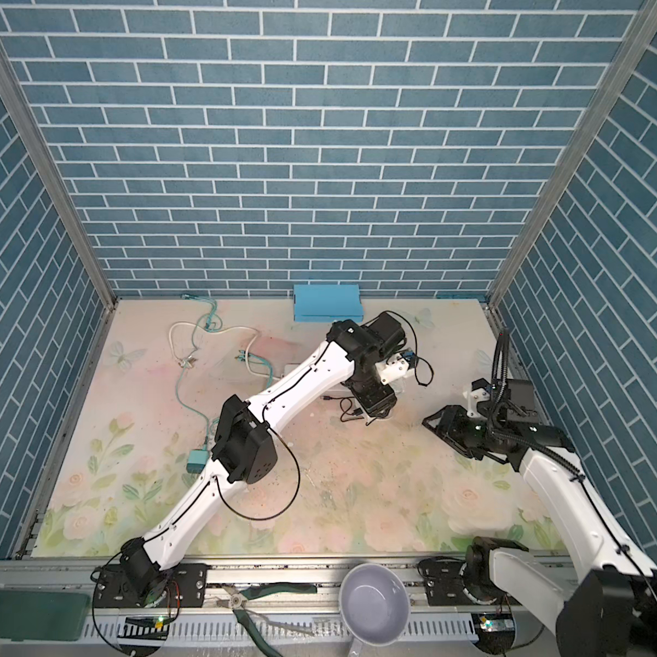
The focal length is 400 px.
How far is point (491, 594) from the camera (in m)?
0.69
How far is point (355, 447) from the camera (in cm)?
93.6
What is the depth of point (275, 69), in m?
0.80
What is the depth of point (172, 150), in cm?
92.2
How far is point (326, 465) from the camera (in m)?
0.91
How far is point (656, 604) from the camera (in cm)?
39.6
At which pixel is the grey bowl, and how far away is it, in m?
(374, 600), 0.731 m
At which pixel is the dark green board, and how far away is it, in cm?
(17, 615), 69.5 cm
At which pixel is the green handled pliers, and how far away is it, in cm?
(236, 600), 72.5 cm
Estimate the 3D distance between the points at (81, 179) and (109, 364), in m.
0.47
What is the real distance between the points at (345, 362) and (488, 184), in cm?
67.2
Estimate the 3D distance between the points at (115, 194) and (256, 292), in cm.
47.4
